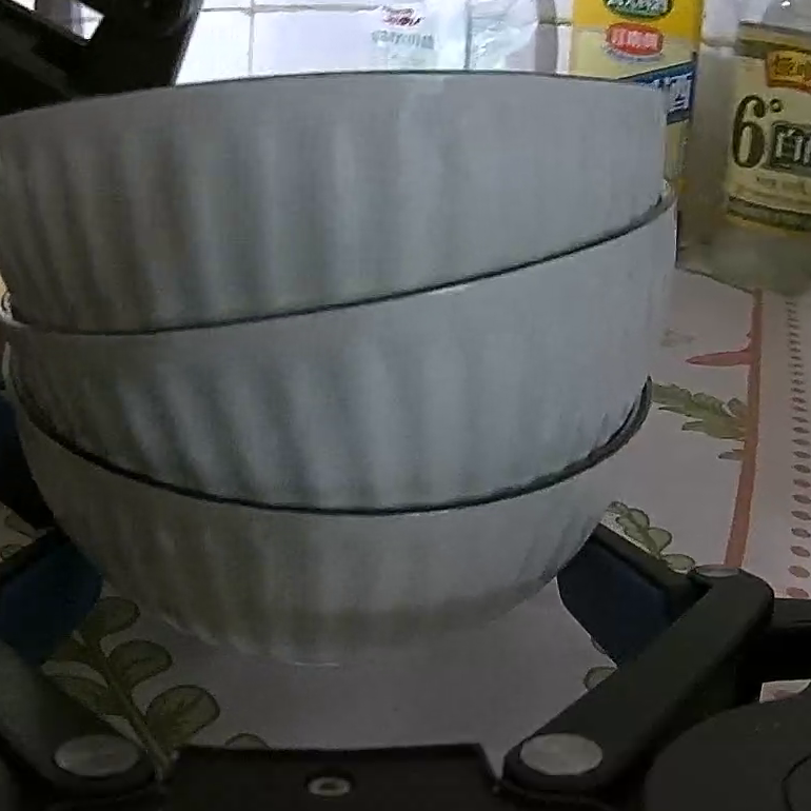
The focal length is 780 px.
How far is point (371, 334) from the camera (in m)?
0.069
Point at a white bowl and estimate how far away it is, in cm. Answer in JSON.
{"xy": [203, 202], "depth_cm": 6.5}
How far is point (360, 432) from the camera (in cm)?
7.4
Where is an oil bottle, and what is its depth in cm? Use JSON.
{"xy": [794, 13], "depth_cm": 33.0}
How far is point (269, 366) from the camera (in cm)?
7.1
